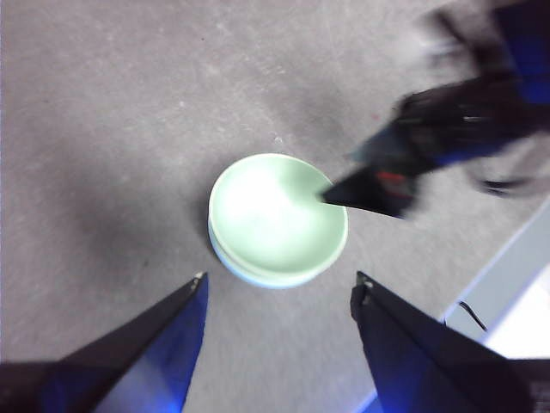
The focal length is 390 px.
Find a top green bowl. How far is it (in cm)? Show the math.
Location: (271, 225)
Endpoints: (209, 220), (346, 220)
Size in the image = 346 − 209 = 137 px
True size ≈ 14.2 cm
Distance from the camera = focal length × true size ÷ size in the image = 390 × 14.2 ÷ 137 = 40.4 cm
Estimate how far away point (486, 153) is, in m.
0.252
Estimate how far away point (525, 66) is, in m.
0.223
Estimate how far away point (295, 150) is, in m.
0.524
